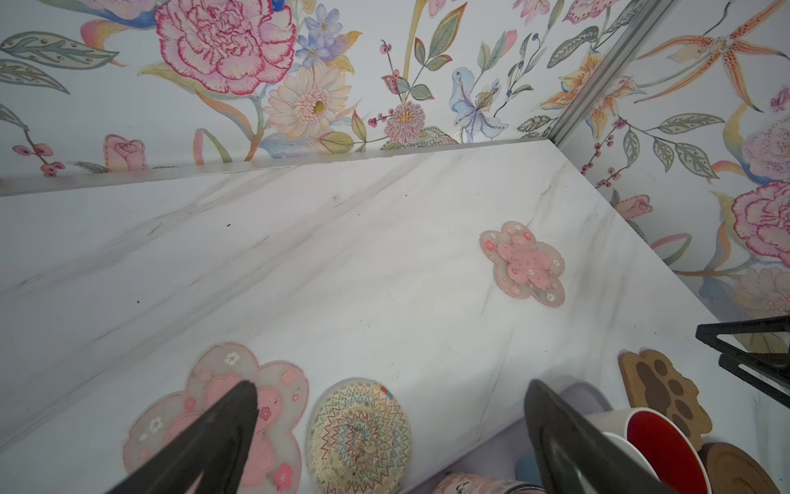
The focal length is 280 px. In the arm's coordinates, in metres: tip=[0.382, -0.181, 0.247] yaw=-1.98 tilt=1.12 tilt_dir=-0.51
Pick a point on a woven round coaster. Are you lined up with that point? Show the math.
Woven round coaster: at (359, 436)
Spot straight below the gripper: (338, 443)
Offset right in the picture ≈ 0.020 m
Offset up in the picture ≈ 0.005 m
Picture right, in the arm's axes = (cos(yaw), sin(yaw)) = (cos(-1.98), sin(-1.98)) = (-0.398, -0.917)
Picture up, in the arm's axes = (-sin(yaw), cos(yaw)) = (0.917, -0.398)
Move = offset right × picture right + offset up × picture up = 0.020 × (-0.398, -0.917) + 0.005 × (0.917, -0.398) = (-0.003, -0.020) m
Target = tip + move = (0.382, -0.181) + (-0.003, -0.020) = (0.379, -0.201) m
Length of the move = √((-0.003)² + (-0.020)²) = 0.02022 m
Lined up (within 0.02 m)? 0.02022 ≥ 0.02, so no
